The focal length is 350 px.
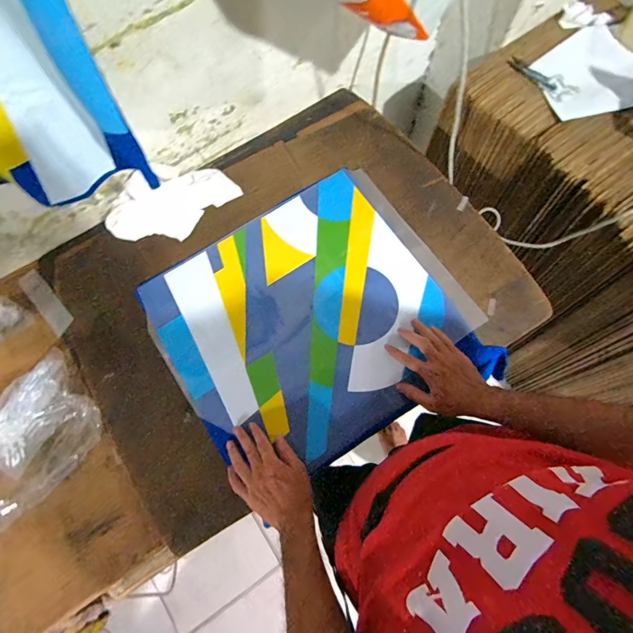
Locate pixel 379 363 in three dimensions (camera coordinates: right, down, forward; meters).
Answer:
(0.111, 0.083, 0.624)

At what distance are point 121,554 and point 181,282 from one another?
1.508ft

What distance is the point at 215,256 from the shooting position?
0.70 meters

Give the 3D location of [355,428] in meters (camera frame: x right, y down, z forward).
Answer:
(0.066, 0.189, 0.600)

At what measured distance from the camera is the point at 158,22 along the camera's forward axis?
51.3 cm

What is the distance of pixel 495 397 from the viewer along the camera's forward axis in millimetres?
504

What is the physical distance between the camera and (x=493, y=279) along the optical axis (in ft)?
2.19

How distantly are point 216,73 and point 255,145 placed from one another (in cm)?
19.9

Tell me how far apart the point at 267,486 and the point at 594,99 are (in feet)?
3.11

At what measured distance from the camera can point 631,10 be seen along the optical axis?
2.424 feet

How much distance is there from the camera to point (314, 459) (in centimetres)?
57.6

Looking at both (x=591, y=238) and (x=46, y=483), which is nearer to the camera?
(x=46, y=483)

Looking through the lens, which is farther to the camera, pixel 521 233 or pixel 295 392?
pixel 521 233

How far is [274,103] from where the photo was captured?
2.491 feet

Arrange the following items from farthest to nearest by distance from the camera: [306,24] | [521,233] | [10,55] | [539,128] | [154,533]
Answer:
[521,233]
[539,128]
[306,24]
[154,533]
[10,55]

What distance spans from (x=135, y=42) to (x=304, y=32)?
29.9cm

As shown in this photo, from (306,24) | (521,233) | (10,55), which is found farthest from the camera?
(521,233)

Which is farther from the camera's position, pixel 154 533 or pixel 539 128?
pixel 539 128

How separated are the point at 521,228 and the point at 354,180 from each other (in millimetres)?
440

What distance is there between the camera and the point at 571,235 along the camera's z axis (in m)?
0.74

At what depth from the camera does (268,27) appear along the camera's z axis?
2.018 feet

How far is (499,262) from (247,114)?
59.0 centimetres

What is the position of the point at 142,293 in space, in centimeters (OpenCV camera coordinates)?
(-33.0, -4.3, 67.1)
